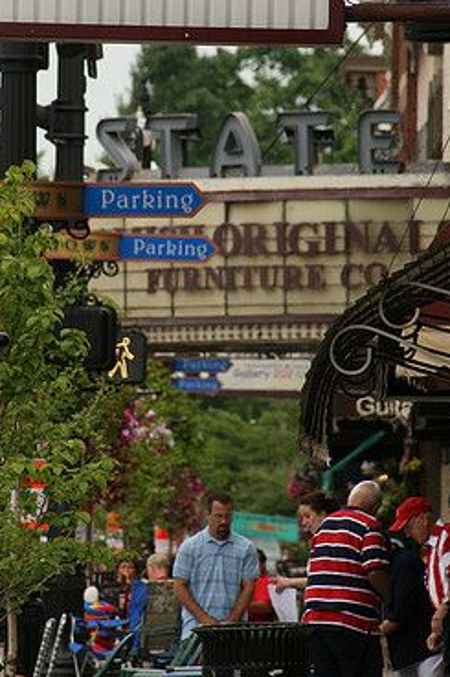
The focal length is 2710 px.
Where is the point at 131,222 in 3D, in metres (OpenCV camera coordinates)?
(-1.29, -1.59, 37.20)

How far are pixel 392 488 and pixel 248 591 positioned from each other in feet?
69.4

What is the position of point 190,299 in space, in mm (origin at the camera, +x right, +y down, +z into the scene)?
(-509, -563, 39558)

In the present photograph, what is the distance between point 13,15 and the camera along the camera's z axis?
34.5ft

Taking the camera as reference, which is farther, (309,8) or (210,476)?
(210,476)

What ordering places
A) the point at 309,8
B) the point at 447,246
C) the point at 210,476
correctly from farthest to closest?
the point at 210,476
the point at 447,246
the point at 309,8

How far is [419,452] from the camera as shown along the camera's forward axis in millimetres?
41846

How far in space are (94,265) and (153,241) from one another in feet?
1.41

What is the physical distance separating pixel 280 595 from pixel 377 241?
57.0 ft

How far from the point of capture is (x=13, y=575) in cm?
1481

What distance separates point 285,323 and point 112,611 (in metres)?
8.25

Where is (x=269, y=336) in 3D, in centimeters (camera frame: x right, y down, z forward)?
(63, -3, 3891)

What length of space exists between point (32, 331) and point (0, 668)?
7.87 feet

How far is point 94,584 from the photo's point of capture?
3624 cm

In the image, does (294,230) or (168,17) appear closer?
(168,17)

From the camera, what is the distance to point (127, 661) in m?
20.6

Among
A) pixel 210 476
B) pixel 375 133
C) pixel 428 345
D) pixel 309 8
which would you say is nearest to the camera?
pixel 309 8

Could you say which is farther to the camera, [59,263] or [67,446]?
[59,263]

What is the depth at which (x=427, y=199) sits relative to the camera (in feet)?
121

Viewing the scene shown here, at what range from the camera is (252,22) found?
10364 mm

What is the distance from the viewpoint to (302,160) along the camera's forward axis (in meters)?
47.3

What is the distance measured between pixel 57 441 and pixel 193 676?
240 centimetres

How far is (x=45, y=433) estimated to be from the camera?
14692mm
